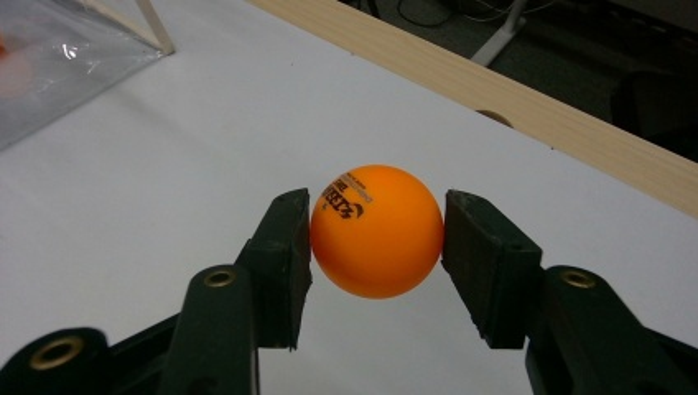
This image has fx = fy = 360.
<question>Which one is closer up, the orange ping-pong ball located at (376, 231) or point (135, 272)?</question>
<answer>The orange ping-pong ball located at (376, 231)</answer>
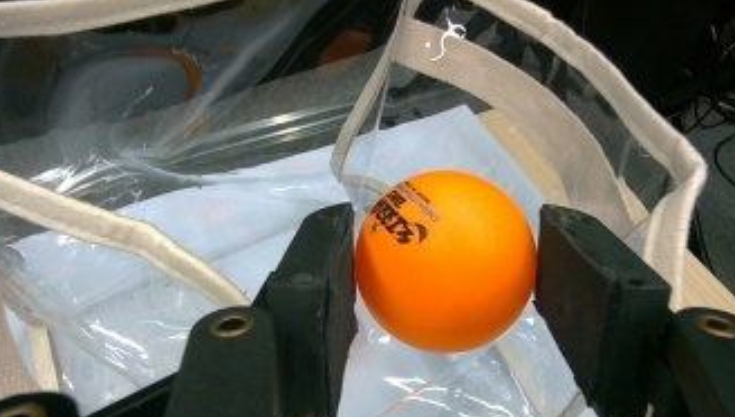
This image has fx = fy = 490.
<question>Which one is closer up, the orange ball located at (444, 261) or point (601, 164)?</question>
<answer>The orange ball located at (444, 261)</answer>
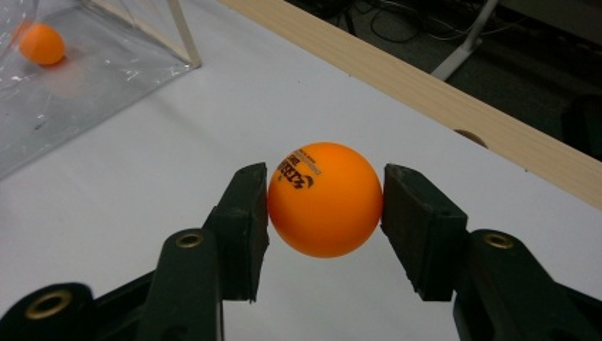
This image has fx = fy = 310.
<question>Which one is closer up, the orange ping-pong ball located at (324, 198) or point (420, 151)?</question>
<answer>The orange ping-pong ball located at (324, 198)</answer>
